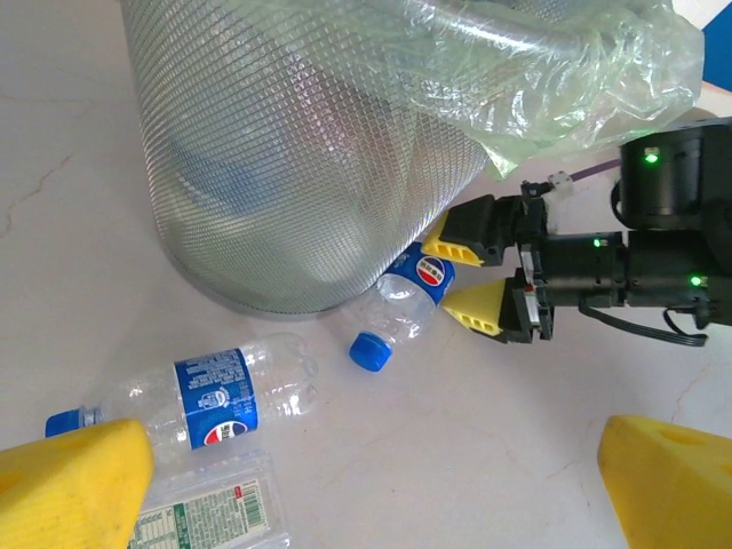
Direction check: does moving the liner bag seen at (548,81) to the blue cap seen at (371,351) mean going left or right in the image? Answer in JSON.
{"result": "left"}

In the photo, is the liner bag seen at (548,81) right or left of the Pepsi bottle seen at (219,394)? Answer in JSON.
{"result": "right"}

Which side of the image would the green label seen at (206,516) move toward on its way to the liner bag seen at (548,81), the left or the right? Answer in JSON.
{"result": "right"}

